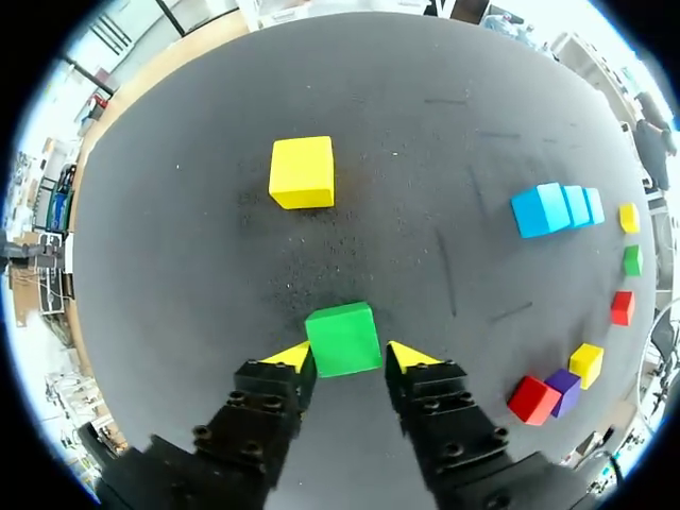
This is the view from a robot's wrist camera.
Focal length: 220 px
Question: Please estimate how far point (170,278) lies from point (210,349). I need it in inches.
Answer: 2.4 in

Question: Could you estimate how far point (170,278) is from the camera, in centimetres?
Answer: 12.8 cm

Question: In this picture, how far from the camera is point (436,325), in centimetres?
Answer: 12.3 cm

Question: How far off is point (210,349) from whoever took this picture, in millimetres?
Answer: 125 mm

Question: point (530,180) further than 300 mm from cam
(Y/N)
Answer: N

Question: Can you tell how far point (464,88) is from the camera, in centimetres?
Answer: 13.1 cm

